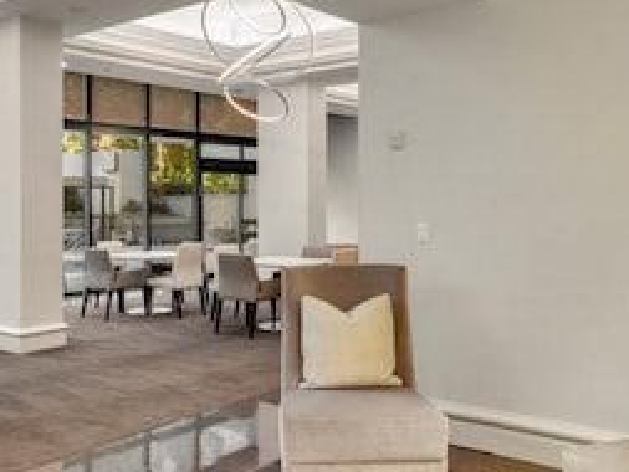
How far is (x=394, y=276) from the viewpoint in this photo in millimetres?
3896

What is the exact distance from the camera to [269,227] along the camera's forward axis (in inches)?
391

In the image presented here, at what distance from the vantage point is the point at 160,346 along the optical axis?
6615mm

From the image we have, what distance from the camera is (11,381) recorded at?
5234mm

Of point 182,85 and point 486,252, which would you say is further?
point 182,85

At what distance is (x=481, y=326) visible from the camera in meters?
4.17

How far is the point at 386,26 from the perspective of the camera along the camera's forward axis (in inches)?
176

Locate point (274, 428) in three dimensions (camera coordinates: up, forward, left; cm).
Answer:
(-117, 437, 26)

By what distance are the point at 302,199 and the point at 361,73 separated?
510 cm

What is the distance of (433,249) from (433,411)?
1299 millimetres

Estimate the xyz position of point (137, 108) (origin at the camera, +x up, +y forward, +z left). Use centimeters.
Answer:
(185, 991, 256)

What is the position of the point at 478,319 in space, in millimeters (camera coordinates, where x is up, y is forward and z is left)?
(-471, 4184, -926)

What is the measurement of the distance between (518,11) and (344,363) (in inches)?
85.4

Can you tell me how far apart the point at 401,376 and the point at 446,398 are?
74 cm

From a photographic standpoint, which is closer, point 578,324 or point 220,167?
point 578,324

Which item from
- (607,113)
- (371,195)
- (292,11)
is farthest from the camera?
(292,11)

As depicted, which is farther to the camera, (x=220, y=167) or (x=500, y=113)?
(x=220, y=167)

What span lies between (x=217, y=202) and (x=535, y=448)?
26.9 feet

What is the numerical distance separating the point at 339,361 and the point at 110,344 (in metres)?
3.73

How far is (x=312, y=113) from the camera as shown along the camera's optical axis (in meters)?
9.50

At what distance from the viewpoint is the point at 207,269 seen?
27.8ft

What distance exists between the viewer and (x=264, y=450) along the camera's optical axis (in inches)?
156

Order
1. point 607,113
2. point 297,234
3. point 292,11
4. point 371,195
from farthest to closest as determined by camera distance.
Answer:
point 297,234
point 292,11
point 371,195
point 607,113
